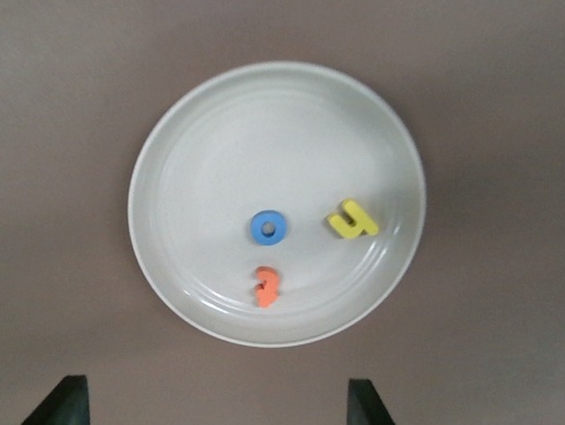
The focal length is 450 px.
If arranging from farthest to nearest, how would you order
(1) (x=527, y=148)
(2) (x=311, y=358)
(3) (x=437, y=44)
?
(2) (x=311, y=358), (1) (x=527, y=148), (3) (x=437, y=44)

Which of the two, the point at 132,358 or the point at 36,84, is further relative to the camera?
the point at 132,358

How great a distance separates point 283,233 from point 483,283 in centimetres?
16.8

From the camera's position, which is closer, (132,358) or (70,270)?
(70,270)

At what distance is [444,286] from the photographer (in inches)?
14.03

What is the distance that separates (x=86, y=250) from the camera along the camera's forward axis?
31.4cm

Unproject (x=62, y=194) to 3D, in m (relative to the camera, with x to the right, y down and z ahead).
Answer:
(-0.153, -0.013, 0.300)

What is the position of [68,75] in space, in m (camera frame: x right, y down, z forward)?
(-0.138, -0.088, 0.278)

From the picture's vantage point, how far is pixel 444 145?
12.69 inches

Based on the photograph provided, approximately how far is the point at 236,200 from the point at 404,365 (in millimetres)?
202

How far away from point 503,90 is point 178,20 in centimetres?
22.1

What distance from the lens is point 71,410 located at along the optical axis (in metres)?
0.130

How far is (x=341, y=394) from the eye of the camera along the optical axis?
14.90 inches

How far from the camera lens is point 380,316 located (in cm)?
35.9

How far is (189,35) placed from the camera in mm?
281

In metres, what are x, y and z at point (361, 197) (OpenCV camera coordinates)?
(0.056, -0.010, 0.321)

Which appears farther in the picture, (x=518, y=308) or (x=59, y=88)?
(x=518, y=308)

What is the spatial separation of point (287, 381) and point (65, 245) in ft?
0.681

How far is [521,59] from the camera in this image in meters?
0.310

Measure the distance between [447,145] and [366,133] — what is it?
6.4 cm

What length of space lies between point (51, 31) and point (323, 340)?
0.294 metres

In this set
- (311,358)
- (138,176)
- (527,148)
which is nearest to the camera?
(138,176)

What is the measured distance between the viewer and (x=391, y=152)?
11.95 inches
